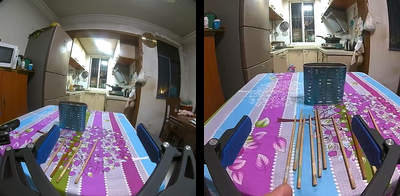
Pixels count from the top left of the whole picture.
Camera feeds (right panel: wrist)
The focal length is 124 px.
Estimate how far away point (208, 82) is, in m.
0.762
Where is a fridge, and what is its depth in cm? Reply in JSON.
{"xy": [244, 23], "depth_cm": 84.5}
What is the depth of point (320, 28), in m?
3.448
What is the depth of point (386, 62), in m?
1.503
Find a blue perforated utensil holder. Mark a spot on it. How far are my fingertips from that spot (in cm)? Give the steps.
Where the fingertips would meet: pixel (300, 111), depth ≈ 13.1 cm
Blue perforated utensil holder: pixel (324, 83), depth ≈ 40.6 cm
Ahead = object depth - fingertip depth = 40.6 - 13.1 = 27.5 cm
Right of the fingertips ≈ 8.2 cm
Down from the fingertips ≈ -2.1 cm
Distance = sqrt(ahead^2 + right^2 + down^2) = sqrt(27.5^2 + 8.2^2 + (-2.1)^2) = 28.8 cm
